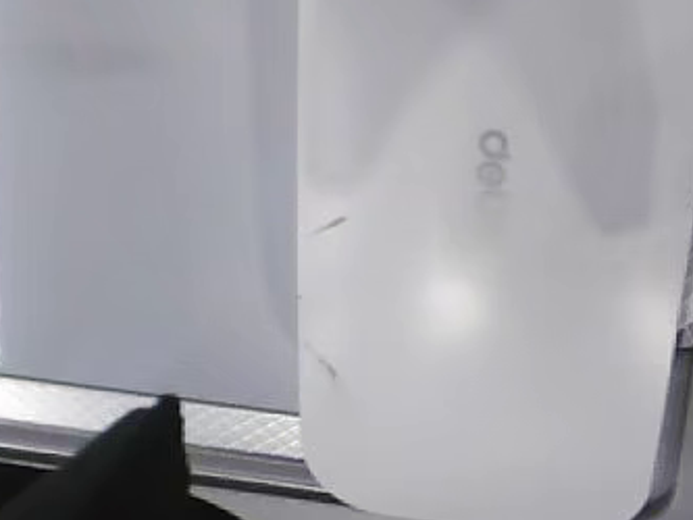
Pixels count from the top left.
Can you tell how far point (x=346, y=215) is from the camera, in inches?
6.3 in

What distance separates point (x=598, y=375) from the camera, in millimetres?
161 mm

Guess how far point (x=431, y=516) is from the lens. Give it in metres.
0.186 m

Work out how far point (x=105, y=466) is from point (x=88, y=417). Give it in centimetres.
12.7 cm

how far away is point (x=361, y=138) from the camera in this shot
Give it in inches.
6.1 in

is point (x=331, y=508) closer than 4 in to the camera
no

